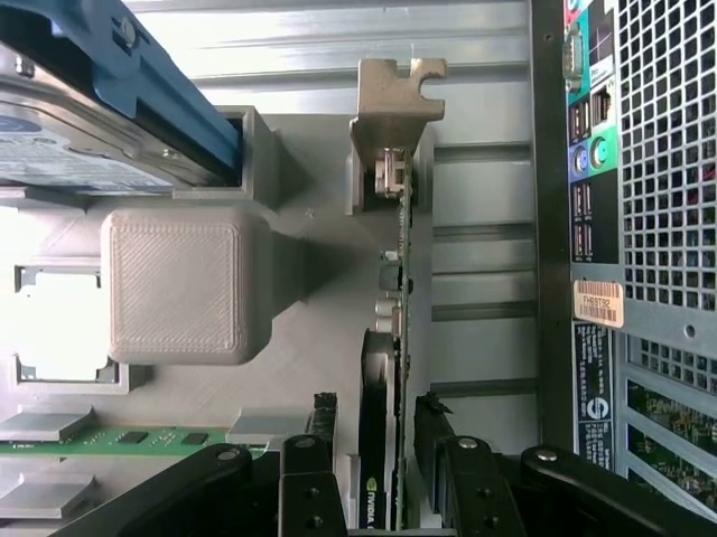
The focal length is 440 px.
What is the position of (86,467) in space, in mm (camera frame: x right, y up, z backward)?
(-135, -96, -217)

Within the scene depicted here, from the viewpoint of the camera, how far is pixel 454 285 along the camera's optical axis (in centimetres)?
22.2

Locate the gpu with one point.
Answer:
(402, 280)

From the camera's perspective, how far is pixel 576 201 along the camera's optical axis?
0.189 meters

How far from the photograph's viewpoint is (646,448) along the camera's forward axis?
6.95 inches

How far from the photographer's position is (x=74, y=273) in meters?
0.203

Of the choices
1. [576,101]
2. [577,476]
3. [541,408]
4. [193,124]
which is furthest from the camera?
[541,408]

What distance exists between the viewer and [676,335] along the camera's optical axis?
133mm

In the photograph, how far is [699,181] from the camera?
0.399 feet

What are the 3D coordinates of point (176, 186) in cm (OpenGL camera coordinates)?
(-7.2, 3.5, -17.5)

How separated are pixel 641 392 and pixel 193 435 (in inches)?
7.86

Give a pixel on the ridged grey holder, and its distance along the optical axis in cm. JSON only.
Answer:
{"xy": [178, 286], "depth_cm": 7.7}

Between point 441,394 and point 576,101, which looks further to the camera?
point 441,394

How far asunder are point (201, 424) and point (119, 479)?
5.0 cm

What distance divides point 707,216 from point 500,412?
0.443ft

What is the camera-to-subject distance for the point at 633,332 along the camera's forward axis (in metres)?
0.153

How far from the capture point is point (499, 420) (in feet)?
0.727

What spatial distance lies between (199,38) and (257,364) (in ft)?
0.541

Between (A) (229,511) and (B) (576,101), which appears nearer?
(A) (229,511)
